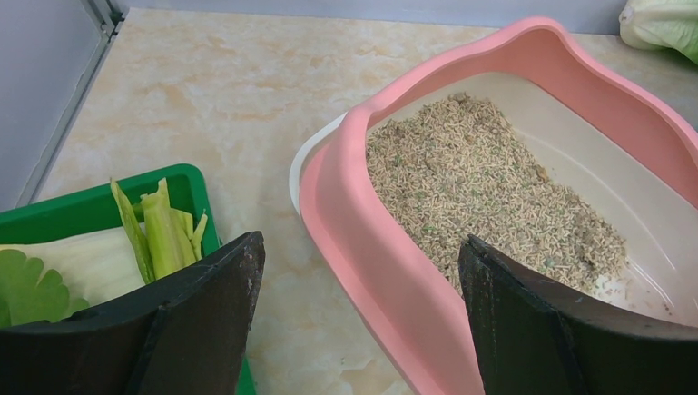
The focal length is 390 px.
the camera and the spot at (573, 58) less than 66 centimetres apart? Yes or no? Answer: Yes
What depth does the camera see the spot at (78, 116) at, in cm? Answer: The camera is 44.0 centimetres from the spot at (78, 116).
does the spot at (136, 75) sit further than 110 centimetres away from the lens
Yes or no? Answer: No
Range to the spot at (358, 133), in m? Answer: Roughly 0.235 metres.
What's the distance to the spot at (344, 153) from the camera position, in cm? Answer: Roughly 23.5 centimetres from the viewpoint.
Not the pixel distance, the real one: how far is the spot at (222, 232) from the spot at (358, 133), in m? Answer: Close to 0.202 metres.
